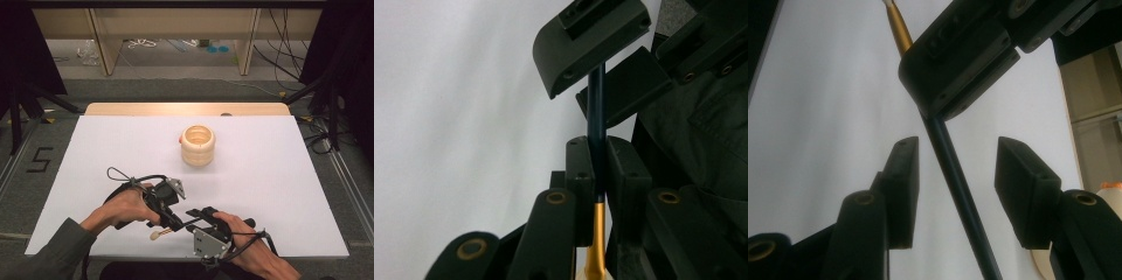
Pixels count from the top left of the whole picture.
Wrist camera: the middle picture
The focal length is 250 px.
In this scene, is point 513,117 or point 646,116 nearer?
point 513,117

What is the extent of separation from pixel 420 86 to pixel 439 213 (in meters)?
0.08

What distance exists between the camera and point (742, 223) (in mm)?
219

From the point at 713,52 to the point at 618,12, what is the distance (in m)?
0.06

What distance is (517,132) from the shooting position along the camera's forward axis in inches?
6.81

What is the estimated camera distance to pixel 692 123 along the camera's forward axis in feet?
0.97

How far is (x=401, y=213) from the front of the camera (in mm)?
152

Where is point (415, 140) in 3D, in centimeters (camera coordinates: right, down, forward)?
(-8.8, 0.0, 16.0)

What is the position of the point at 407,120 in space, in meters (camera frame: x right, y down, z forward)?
(-0.094, -0.012, 0.160)

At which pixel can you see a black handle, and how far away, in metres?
(597, 110), 0.091 metres

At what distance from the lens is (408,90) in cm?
16.3

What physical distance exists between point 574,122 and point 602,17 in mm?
117

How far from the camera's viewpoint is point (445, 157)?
0.530 feet

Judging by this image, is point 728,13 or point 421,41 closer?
point 728,13

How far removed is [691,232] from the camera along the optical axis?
5.1 centimetres

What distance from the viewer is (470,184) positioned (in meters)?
0.16

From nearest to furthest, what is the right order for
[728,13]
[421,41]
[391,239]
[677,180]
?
[728,13] → [391,239] → [421,41] → [677,180]

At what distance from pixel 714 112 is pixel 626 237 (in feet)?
0.91
